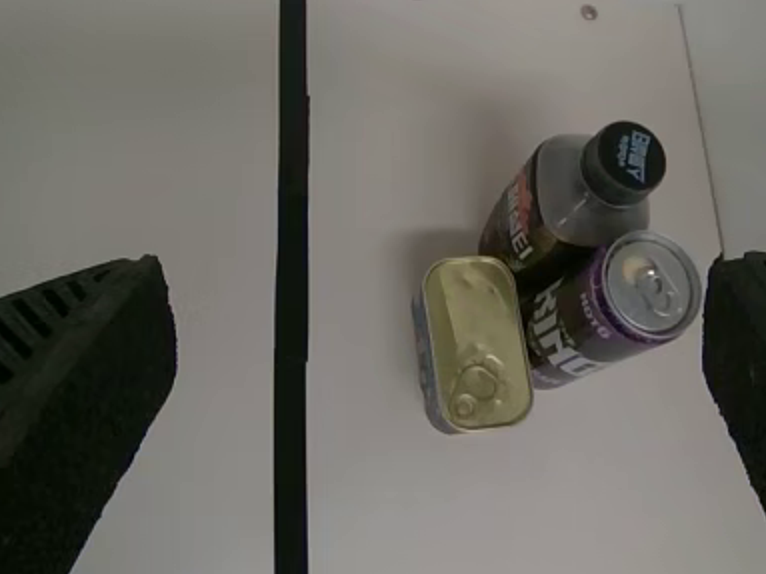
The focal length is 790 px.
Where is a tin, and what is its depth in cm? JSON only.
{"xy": [473, 345], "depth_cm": 45.1}
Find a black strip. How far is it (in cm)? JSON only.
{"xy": [291, 351], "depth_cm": 46.5}
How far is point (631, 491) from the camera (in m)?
0.500
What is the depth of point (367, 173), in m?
0.519
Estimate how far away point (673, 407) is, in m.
0.530
